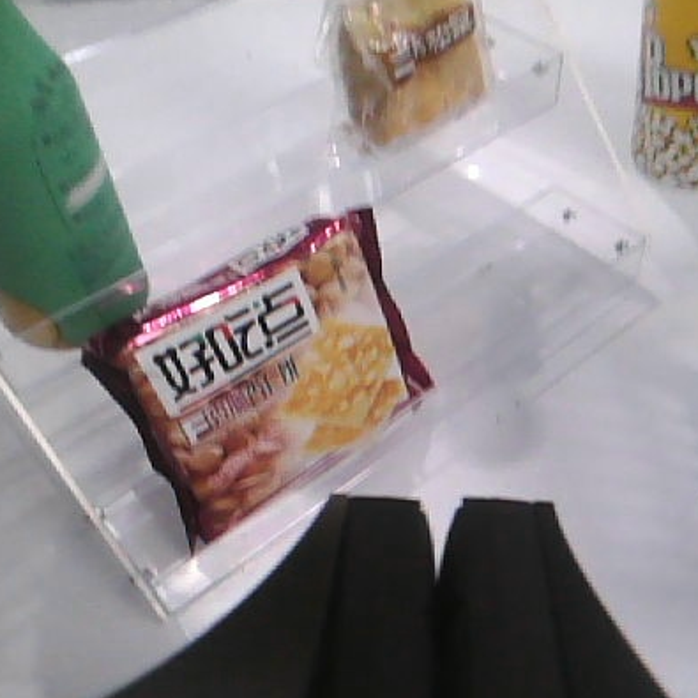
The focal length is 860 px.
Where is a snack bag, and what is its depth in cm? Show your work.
Position in the image: (260, 371)
Edge pixels: (145, 443), (388, 296)
Size in pixels = sqrt((388 - 145)^2 + (443 - 296)^2) = 284 px
Real size ≈ 13.4 cm
Depth = focal length * real size / size in pixels = 860 * 13.4 / 284 = 40.6 cm
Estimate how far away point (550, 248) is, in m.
0.572
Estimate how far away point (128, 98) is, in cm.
71.1
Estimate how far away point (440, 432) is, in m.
0.472
